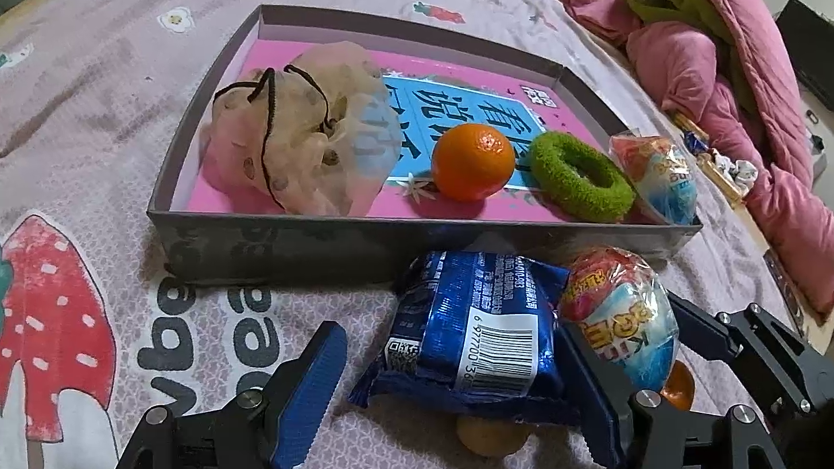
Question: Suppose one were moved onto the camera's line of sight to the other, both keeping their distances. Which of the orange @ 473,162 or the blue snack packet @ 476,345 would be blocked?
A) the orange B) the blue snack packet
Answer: A

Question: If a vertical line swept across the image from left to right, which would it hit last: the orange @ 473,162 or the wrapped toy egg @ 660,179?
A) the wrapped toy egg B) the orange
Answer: A

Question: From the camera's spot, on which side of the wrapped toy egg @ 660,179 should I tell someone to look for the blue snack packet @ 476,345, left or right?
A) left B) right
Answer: A

